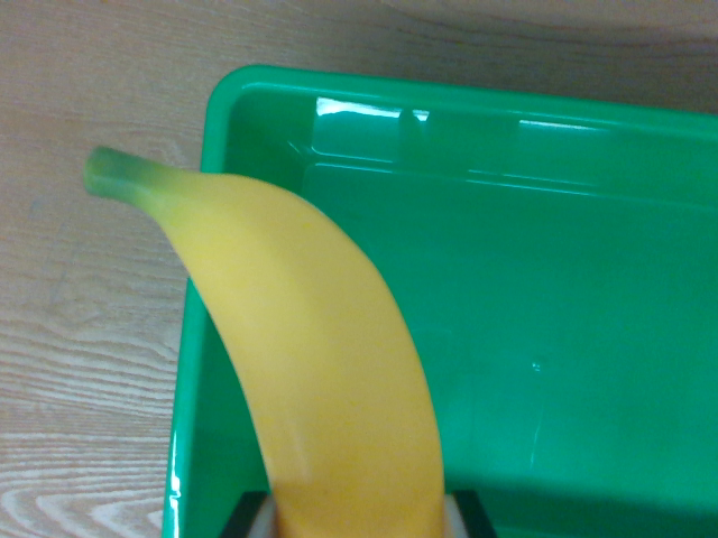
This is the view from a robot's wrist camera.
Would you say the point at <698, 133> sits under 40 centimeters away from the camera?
Yes
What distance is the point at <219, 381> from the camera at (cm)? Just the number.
36.6
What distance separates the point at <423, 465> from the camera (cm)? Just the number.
12.5
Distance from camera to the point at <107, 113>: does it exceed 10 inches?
Yes
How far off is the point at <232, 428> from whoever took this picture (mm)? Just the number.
396
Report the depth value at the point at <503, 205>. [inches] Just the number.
17.7
